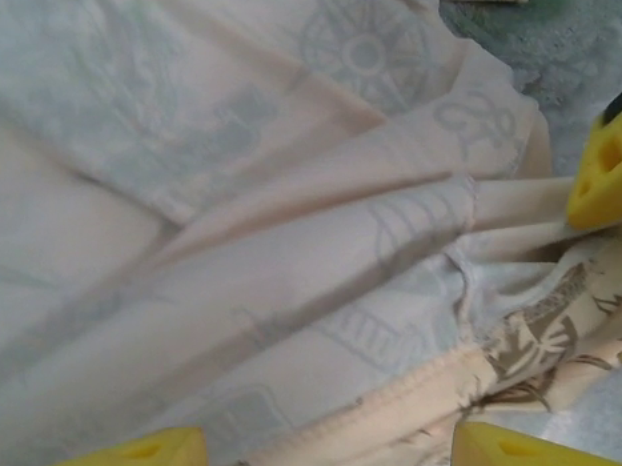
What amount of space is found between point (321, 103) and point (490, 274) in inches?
5.18

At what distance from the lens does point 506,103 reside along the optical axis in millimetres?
218

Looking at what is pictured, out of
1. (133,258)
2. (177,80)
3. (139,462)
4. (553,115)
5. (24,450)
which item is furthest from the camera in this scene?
(553,115)

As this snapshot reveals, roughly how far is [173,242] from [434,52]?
0.578 feet

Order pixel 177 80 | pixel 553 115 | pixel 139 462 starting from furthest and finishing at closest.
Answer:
pixel 553 115 > pixel 177 80 > pixel 139 462

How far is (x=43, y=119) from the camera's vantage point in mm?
233

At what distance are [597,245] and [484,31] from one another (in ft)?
0.528

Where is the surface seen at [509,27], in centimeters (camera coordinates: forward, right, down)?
(30.5, 11.5, -11.9)

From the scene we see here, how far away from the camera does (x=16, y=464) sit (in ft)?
0.588

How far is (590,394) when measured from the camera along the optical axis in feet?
0.743

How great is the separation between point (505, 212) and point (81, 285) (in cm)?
16.7

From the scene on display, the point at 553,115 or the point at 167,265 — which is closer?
the point at 167,265

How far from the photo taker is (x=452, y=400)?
0.162 meters

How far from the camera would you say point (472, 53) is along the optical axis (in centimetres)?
27.1

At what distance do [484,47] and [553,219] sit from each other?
0.455 feet

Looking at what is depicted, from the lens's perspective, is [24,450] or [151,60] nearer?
[24,450]

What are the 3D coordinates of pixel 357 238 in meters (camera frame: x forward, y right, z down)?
(0.178, 0.016, 0.002)

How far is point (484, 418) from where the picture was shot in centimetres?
17.2

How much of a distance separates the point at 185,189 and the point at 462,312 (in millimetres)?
131

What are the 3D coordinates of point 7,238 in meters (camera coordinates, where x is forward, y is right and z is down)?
(0.211, -0.122, 0.002)

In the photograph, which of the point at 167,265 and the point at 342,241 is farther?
the point at 167,265

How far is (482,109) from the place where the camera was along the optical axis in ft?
0.703

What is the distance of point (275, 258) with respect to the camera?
0.181 meters
